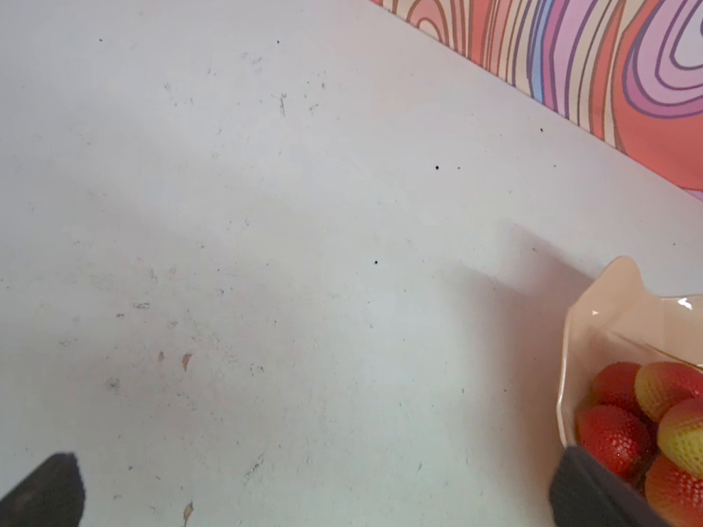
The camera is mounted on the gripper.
**my fingertips and the red strawberry-like fruit at (689, 501), less than 40 centimetres apart?**
yep

